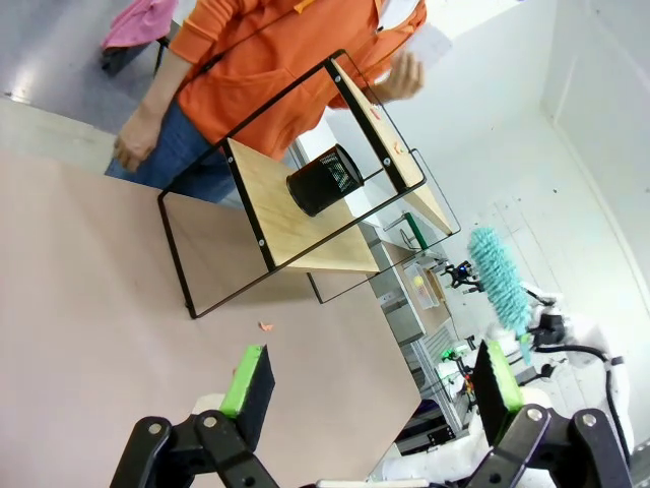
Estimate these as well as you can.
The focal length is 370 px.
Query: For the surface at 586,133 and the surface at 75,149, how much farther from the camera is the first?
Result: 1.27 meters
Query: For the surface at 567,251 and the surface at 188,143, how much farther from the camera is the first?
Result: 1.80 meters
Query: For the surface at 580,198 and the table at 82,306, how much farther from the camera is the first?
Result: 2.15 meters
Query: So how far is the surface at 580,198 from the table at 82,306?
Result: 3.23 meters
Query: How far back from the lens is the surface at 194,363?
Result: 0.46 meters
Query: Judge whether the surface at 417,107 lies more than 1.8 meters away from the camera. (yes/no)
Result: yes
